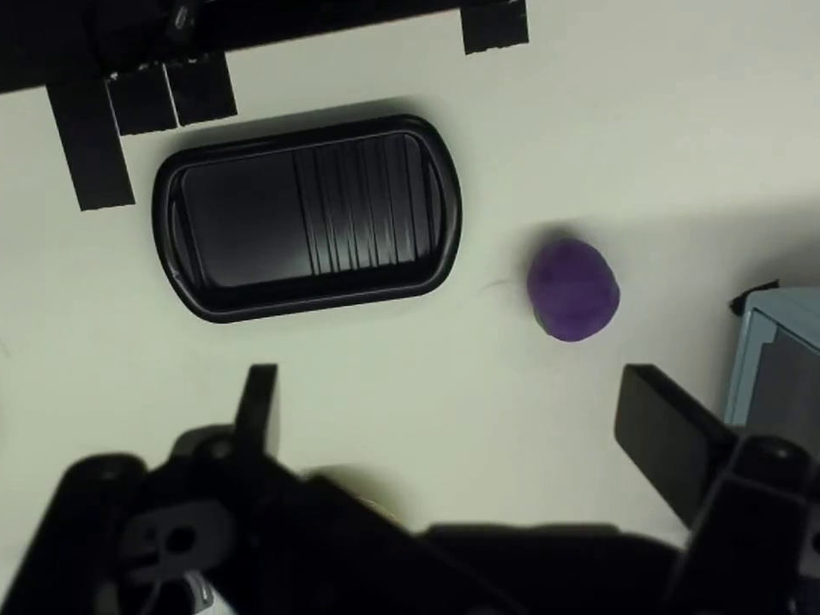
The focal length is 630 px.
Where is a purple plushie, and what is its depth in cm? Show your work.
Position in the image: (572, 288)
Opposite edges: (552, 241), (591, 335)
Size in pixels = sqrt((591 - 552)^2 + (335 - 241)^2) = 102 px
Physical size ≈ 8.8 cm
Depth = focal length * physical size / size in pixels = 630 * 8.8 / 102 = 54.4 cm
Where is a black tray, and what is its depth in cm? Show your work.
Position in the image: (306, 217)
Opposite edges: (157, 244), (459, 197)
Size in pixels = sqrt((459 - 157)^2 + (244 - 197)^2) = 306 px
Physical size ≈ 26.4 cm
Depth = focal length * physical size / size in pixels = 630 * 26.4 / 306 = 54.4 cm
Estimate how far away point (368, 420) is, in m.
0.634
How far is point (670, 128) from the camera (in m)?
0.520
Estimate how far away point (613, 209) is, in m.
0.547
